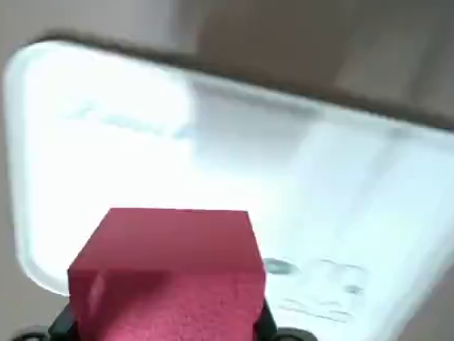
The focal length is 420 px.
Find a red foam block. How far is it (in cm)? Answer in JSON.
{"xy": [167, 281], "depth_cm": 12.6}
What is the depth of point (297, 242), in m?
0.30
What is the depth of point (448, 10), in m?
0.21
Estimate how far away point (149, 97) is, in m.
0.25
